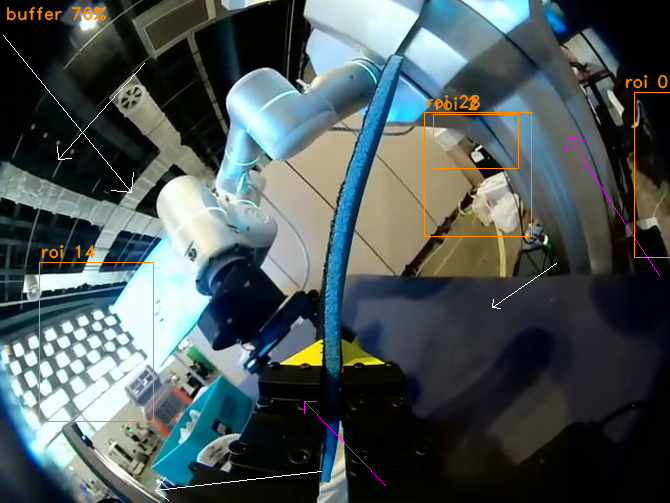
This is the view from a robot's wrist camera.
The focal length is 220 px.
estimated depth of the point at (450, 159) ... 2.36 meters
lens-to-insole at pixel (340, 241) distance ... 0.08 meters
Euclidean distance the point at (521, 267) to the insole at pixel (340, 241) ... 1.00 meters
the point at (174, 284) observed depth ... 1.30 meters
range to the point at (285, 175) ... 2.11 meters
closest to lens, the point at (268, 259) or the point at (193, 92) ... the point at (268, 259)
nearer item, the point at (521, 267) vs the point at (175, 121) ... the point at (521, 267)
